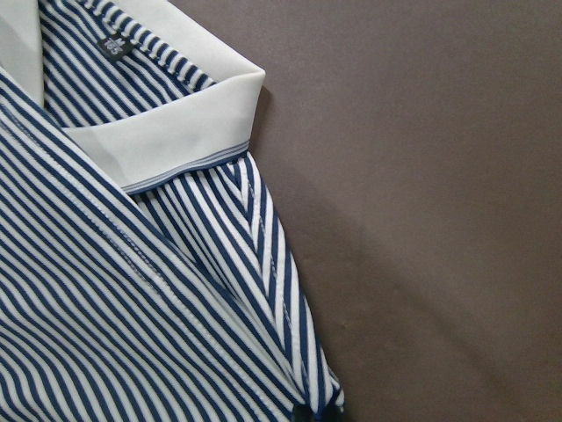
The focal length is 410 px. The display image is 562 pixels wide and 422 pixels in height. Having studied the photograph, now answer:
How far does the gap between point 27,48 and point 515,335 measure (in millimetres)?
297

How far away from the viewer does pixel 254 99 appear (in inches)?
8.29

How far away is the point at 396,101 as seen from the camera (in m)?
0.208

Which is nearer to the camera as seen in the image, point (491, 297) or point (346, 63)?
point (491, 297)

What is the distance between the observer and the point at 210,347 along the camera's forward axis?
7.53 inches

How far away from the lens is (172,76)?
0.216 meters

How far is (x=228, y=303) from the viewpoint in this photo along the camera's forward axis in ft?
0.645

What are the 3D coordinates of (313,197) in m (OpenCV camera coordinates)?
(0.016, -0.006, 0.208)

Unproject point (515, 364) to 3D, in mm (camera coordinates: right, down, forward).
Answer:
(109, 72, 189)

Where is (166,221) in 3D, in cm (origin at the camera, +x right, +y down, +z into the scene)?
(-6.1, 0.6, 21.2)

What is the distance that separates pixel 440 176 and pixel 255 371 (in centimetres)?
13.0

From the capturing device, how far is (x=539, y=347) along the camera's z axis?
0.188 metres

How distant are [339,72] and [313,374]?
0.493ft

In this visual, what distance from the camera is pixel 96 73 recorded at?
0.741 ft

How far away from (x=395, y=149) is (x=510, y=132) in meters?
0.056

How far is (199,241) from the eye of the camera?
0.205m

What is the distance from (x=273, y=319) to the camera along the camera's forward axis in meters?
0.191

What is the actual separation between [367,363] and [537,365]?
0.078m
